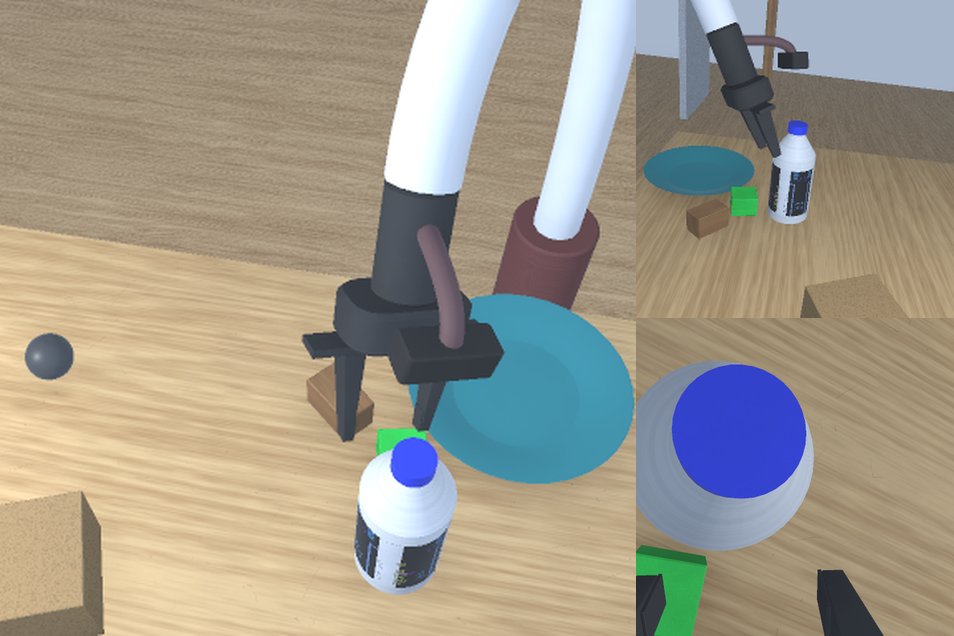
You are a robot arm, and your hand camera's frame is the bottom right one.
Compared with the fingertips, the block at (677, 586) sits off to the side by 4.1 centimetres left.
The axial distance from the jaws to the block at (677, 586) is 6.7 centimetres.
